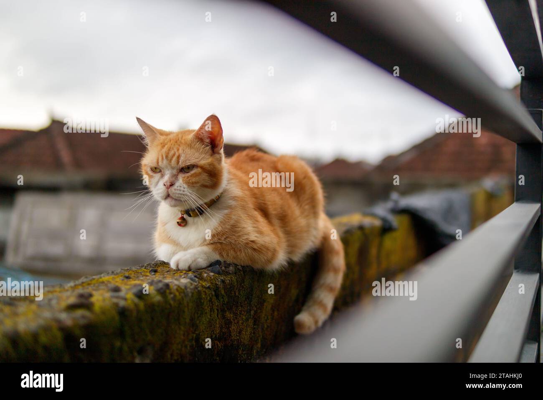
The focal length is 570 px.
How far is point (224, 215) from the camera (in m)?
0.900
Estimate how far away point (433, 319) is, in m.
0.467
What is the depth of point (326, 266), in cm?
104.0
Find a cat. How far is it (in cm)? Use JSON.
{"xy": [239, 211], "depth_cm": 91.1}
